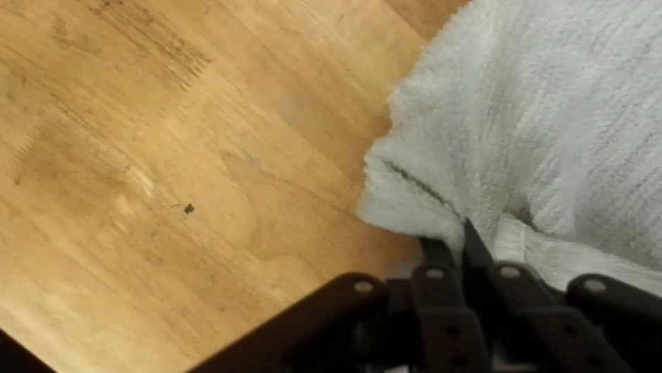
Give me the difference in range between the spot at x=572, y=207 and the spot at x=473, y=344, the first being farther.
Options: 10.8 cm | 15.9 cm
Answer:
10.8 cm
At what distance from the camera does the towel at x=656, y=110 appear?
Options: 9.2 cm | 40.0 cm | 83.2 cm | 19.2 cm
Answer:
19.2 cm
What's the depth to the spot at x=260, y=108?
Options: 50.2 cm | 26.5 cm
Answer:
26.5 cm
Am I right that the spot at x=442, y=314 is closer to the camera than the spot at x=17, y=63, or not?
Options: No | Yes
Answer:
Yes
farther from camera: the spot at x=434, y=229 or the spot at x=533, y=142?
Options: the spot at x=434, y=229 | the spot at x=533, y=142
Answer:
the spot at x=533, y=142
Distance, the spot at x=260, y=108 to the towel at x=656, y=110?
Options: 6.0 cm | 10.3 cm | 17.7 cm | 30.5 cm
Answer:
17.7 cm
